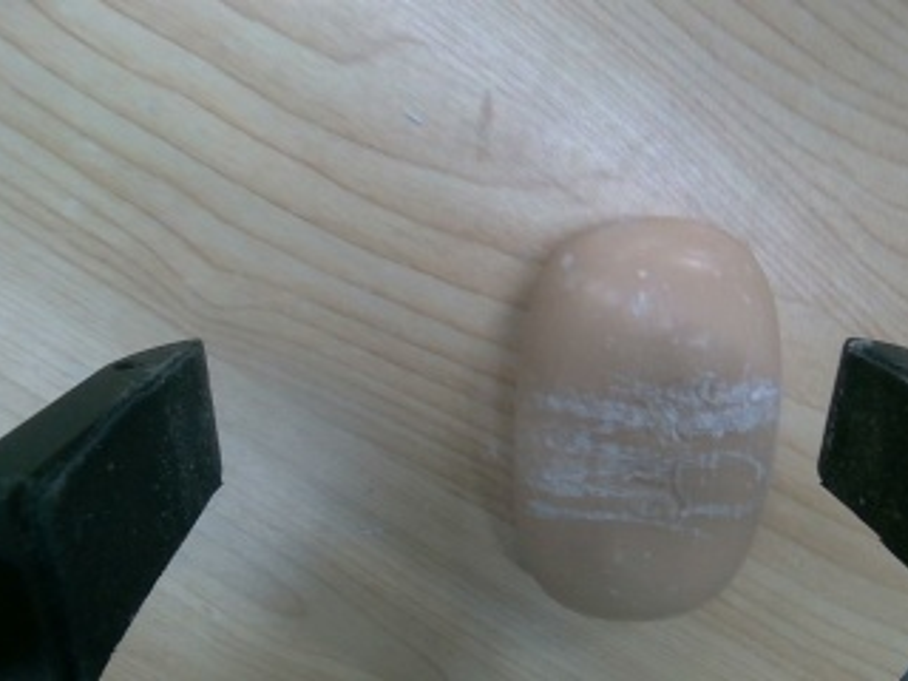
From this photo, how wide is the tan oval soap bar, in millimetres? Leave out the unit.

55

